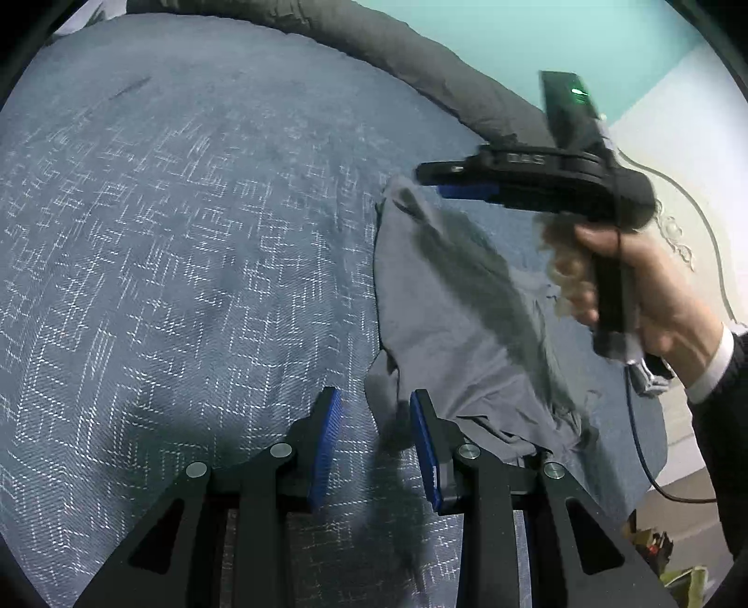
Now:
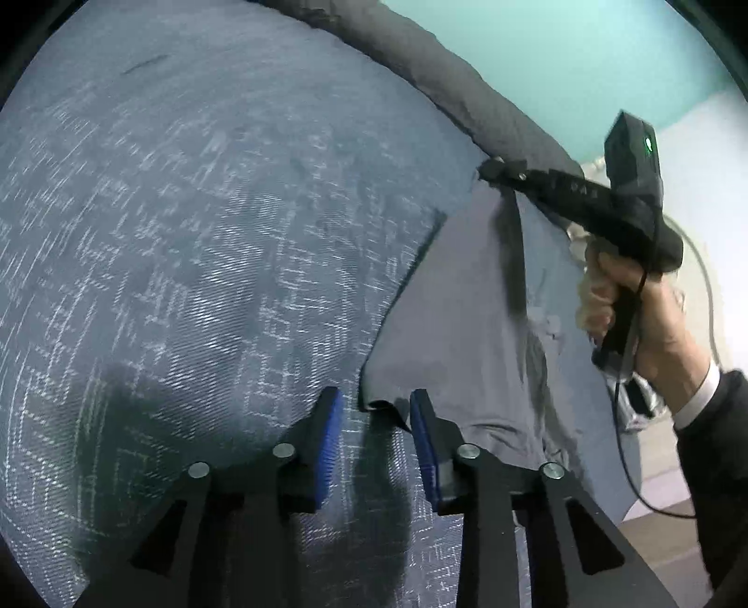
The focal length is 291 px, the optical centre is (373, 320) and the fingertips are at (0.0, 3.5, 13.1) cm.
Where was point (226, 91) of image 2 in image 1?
[206, 100]
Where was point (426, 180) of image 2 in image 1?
[403, 157]
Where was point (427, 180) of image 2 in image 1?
[405, 156]
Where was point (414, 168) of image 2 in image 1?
[391, 147]
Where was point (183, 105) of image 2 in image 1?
[168, 117]
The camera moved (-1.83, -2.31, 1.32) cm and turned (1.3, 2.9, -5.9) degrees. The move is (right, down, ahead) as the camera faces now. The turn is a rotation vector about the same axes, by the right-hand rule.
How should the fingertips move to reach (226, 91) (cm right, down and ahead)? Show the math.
Same point in image 1: (206, 100)
Lens distortion: too large to triangulate
Depth by eye ≈ 15.3 cm
Right of the camera ≈ -11.6 cm
Down from the camera ≈ -18.1 cm
From the fingertips = (right, down, depth) - fingertips = (-11.6, -18.1, 15.3) - (0.0, 3.5, 13.1) = (-11.6, -21.6, 2.2) cm
Is that point where the fingertips would close? no
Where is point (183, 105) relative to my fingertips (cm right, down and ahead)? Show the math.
Same point in image 1: (168, 117)
Lens distortion: too large to triangulate
Depth by eye ≈ 12.0 cm
Right of the camera ≈ -12.7 cm
Down from the camera ≈ -14.2 cm
From the fingertips = (right, down, depth) - fingertips = (-12.7, -14.2, 12.0) - (0.0, 3.5, 13.1) = (-12.7, -17.7, -1.1) cm
Is that point where the fingertips would close? no
